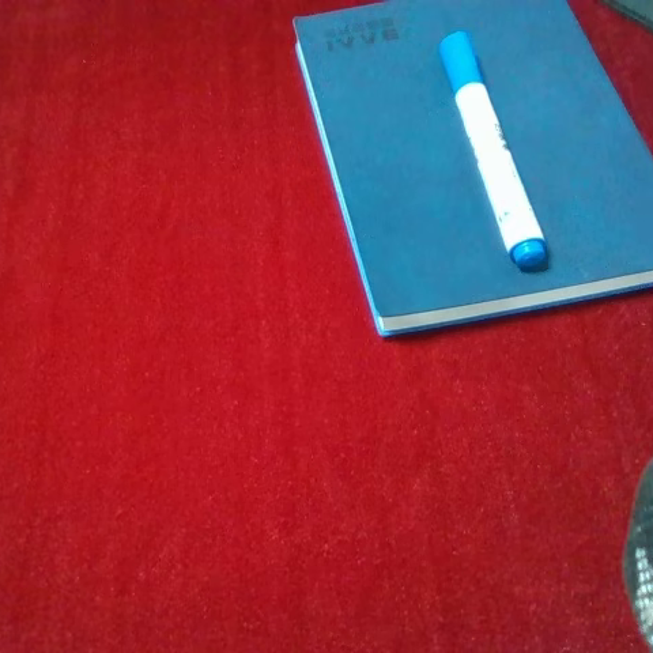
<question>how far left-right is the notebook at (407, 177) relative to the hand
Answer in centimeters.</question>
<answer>7.6 to the right</answer>
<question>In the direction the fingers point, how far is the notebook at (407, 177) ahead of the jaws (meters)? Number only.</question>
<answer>0.308</answer>
